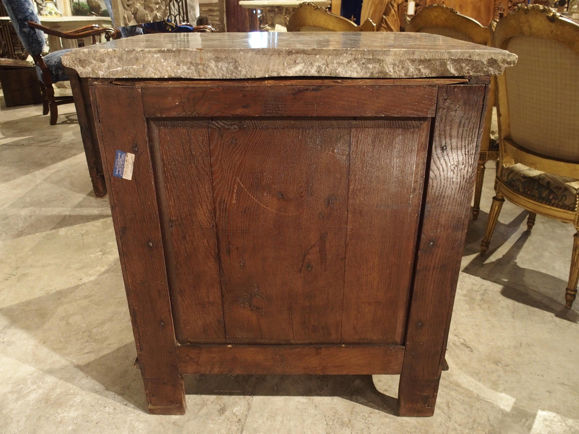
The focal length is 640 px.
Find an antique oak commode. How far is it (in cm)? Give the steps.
Position in the image: (288, 199)
Opposite edges: (104, 168), (465, 227)
Size in pixels = sqrt((465 - 104)^2 + (227 - 168)^2) = 366 px
Physical size: about 63.4 cm
Distance = focal length * physical size / size in pixels = 640 * 63.4 / 366 = 110.9 cm
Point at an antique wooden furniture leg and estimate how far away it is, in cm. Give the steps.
Position in the image: (440, 245)
Opposite edges: (414, 414), (465, 85)
Size in pixels = sqrt((465 - 414)^2 + (414 - 85)^2) = 333 px
Physical size: about 58.7 cm
Distance = focal length * physical size / size in pixels = 640 * 58.7 / 333 = 112.8 cm
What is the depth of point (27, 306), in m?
1.644
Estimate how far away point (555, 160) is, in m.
1.575
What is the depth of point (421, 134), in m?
1.055
